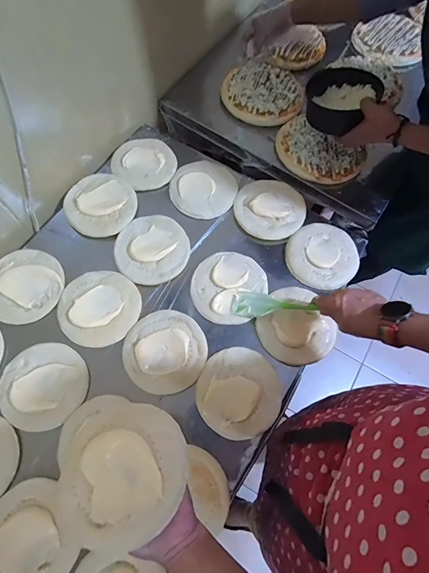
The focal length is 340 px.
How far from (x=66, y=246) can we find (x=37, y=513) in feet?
1.794

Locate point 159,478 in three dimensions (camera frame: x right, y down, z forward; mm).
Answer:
(-59, 204, 360)

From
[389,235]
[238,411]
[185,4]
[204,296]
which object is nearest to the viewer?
[238,411]

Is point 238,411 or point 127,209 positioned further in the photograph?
point 127,209

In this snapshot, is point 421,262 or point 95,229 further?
point 421,262

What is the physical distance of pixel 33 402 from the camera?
57.2cm

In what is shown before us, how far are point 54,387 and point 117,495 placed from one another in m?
0.297

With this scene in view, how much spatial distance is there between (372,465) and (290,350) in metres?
0.344

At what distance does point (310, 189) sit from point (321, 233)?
13.3 centimetres

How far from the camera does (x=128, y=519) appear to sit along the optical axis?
34.0cm

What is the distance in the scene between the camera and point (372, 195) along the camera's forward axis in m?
0.755

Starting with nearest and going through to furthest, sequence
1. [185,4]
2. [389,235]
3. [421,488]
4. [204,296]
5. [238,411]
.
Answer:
1. [421,488]
2. [238,411]
3. [204,296]
4. [185,4]
5. [389,235]

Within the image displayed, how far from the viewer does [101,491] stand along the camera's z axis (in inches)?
14.11

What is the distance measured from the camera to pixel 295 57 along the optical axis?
91.8cm

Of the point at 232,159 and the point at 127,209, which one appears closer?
the point at 127,209

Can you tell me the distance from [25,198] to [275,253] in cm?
51.4

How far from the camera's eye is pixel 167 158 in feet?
2.558

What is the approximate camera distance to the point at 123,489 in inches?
14.02

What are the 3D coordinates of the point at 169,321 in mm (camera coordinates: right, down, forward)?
(-85, 65, 634)

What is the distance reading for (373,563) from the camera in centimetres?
21.6

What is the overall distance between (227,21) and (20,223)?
2.454 ft

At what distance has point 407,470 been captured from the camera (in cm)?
23.5

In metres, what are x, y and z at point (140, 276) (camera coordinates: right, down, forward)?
(-0.149, -0.021, 0.676)
